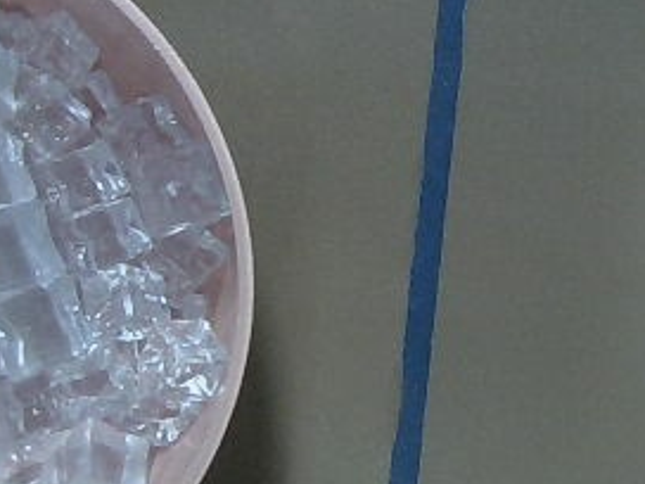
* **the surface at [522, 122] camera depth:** 0.374 meters
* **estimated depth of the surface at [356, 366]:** 0.384 meters
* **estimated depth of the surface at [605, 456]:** 0.373 meters
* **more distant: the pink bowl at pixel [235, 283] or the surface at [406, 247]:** the surface at [406, 247]
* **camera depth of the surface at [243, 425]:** 0.389 meters
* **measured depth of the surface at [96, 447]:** 0.338 meters
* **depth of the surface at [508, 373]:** 0.377 meters
